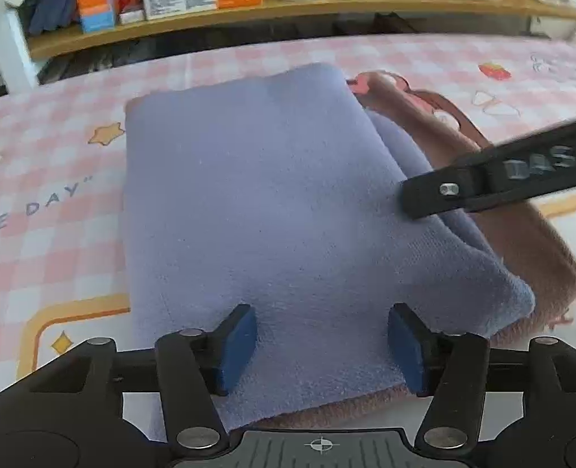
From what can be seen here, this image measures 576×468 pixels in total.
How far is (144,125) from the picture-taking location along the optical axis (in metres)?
0.24

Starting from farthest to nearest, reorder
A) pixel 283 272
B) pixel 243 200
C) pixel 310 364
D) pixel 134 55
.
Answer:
pixel 134 55
pixel 243 200
pixel 283 272
pixel 310 364

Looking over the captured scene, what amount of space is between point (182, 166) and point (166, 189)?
16 millimetres

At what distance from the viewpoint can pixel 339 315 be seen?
0.15 metres

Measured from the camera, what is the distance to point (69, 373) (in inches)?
3.27

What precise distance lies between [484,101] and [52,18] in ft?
1.82

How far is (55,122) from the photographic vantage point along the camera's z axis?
1.236 ft

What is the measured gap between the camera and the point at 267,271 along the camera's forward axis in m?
0.16

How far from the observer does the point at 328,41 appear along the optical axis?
46.1 cm

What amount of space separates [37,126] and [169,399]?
1.354ft

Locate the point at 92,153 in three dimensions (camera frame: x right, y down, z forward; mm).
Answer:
(-170, -67, 331)

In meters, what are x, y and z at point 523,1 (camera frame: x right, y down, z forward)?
(0.351, -0.351, 0.493)

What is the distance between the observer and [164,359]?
0.09 metres

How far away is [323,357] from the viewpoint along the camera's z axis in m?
0.14

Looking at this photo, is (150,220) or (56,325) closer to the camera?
(150,220)

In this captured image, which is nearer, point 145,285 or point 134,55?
point 145,285

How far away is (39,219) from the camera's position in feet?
0.92

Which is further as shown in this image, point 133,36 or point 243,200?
point 133,36

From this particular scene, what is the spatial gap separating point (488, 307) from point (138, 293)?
138 millimetres

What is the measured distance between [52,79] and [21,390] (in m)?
0.54

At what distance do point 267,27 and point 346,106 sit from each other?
1.589 feet

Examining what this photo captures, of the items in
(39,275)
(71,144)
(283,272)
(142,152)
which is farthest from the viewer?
(71,144)

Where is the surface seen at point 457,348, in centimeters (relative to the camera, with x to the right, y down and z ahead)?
(3.9, 2.7, 9.0)
